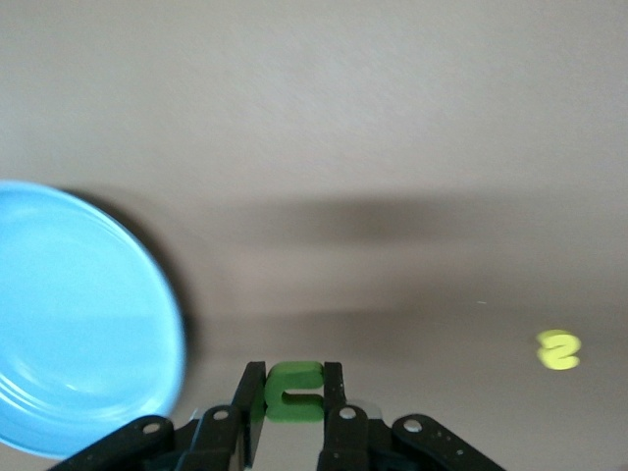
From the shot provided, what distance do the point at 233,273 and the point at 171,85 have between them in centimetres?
12.2

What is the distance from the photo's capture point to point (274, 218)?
0.241m

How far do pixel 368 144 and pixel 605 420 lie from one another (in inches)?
9.40

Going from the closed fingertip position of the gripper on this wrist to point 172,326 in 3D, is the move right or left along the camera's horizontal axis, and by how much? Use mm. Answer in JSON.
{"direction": "left", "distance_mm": 82}

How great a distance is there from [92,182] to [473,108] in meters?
0.241

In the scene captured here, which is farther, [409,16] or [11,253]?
[11,253]

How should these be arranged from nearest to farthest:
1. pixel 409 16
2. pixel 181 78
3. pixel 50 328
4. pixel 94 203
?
pixel 409 16
pixel 181 78
pixel 94 203
pixel 50 328

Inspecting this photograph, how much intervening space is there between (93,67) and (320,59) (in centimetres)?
14.0

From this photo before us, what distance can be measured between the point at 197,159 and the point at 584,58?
227 mm

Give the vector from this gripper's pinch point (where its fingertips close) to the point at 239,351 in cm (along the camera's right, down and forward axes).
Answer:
(-4.3, 1.6, 10.1)

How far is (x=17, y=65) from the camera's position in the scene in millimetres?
236

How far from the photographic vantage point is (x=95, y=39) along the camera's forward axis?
22.8cm

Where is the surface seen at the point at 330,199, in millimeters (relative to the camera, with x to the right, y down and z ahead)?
(8, -25, 235)

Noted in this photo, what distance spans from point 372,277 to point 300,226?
0.184ft

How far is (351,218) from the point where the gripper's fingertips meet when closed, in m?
0.109

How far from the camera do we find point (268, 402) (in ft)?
0.487

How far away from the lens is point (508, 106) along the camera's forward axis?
0.698ft

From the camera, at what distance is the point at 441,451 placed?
9.7 cm

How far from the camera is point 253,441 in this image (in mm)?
133

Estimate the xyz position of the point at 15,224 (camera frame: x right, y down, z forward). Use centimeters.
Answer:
(-20.3, -1.0, 25.4)

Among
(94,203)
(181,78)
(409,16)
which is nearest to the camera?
(409,16)

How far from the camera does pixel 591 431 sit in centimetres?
25.2

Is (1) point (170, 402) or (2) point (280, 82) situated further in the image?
(1) point (170, 402)

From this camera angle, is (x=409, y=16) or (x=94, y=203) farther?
(x=94, y=203)

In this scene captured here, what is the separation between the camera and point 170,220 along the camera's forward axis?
24.8cm

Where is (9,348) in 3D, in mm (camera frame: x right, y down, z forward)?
(-226, 80, 278)

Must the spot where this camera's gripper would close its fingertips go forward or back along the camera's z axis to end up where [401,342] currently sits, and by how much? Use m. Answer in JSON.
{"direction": "forward", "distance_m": 0.087}
